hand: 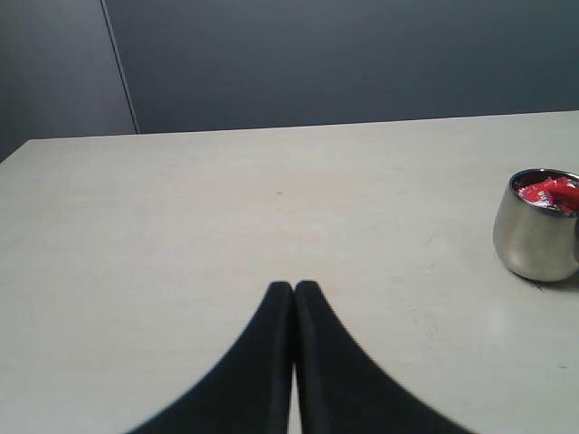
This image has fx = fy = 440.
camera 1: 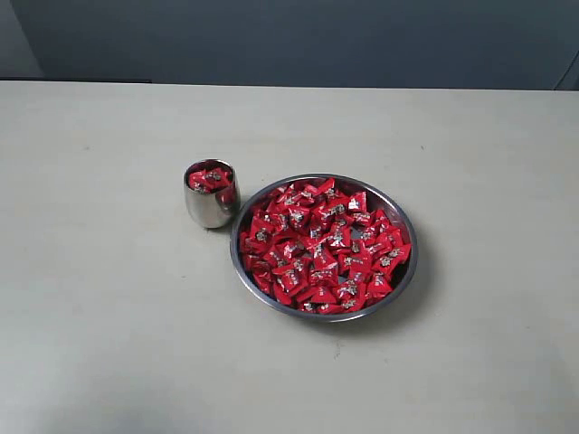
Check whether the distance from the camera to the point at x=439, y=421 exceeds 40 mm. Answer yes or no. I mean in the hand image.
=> Yes.
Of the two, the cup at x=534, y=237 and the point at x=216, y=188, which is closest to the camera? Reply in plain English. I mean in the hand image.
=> Pretty sure it's the cup at x=534, y=237.
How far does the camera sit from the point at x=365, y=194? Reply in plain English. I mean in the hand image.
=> Depth: 537 mm.
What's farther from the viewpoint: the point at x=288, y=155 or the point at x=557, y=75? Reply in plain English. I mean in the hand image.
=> the point at x=557, y=75
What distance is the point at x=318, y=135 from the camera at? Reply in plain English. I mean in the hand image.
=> Approximately 690 mm.
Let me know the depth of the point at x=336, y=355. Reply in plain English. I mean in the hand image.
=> Approximately 80 mm.
